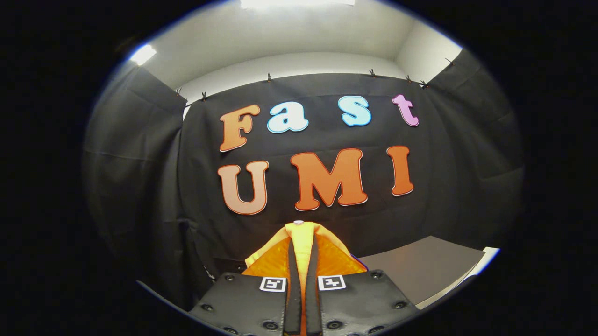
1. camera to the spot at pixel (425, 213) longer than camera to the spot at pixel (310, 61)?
no
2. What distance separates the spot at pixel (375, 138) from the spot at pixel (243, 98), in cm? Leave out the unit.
101.1
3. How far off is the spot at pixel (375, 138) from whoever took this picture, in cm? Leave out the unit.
82.7
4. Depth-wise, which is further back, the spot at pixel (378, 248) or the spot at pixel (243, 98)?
spot at pixel (243, 98)
